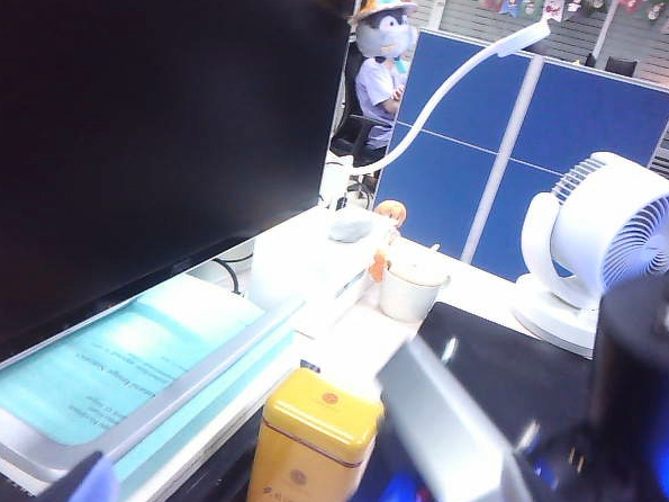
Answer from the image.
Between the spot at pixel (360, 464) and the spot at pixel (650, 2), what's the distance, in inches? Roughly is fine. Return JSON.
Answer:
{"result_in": 205}
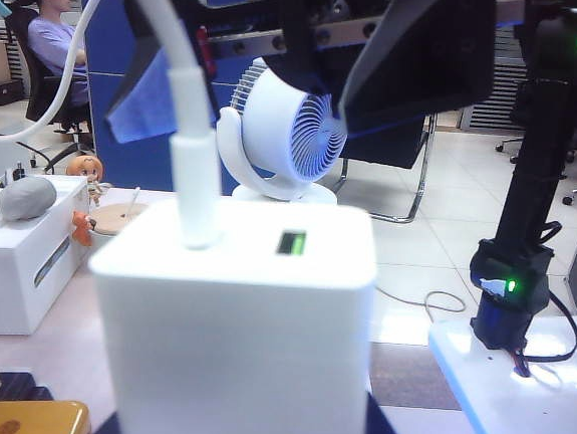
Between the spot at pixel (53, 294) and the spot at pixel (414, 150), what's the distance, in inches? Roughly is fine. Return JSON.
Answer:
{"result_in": 91}
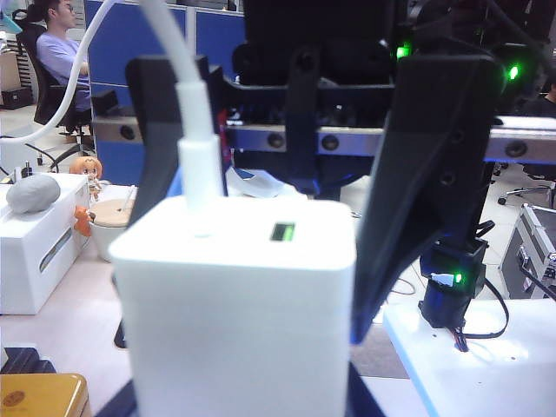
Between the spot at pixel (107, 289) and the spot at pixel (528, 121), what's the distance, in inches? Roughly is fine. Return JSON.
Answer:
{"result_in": 24}
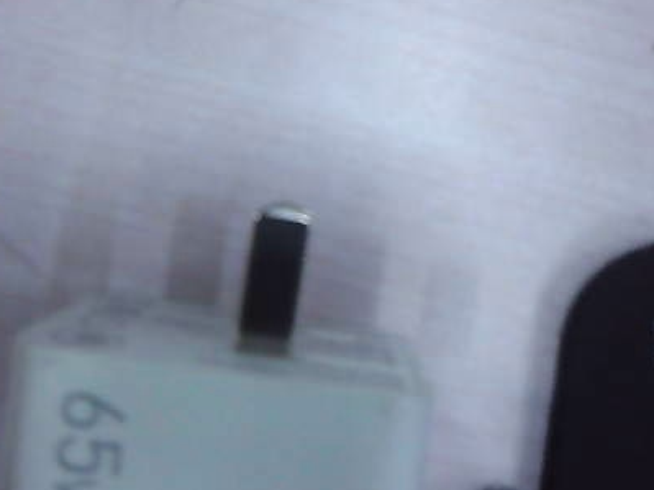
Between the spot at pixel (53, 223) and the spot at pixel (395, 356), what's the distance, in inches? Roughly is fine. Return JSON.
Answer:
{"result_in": 2}
